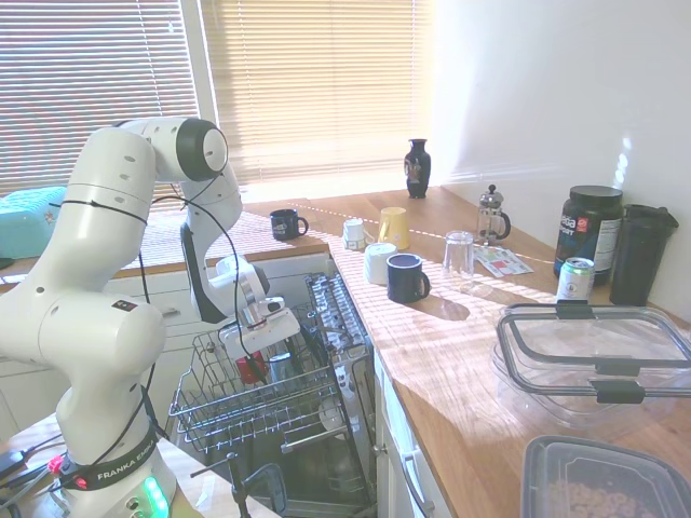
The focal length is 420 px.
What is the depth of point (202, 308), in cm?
94.5
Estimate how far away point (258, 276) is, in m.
0.996
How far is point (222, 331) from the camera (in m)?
1.105
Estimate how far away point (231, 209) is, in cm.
86.3
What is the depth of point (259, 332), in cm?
110.9
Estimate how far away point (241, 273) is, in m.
0.992
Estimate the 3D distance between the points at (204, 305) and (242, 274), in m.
0.110
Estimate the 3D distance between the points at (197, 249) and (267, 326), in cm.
32.1
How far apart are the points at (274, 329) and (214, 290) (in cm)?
22.4
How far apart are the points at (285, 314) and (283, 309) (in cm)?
1.6
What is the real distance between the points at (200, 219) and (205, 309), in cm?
21.3
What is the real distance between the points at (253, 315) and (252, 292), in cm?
11.1
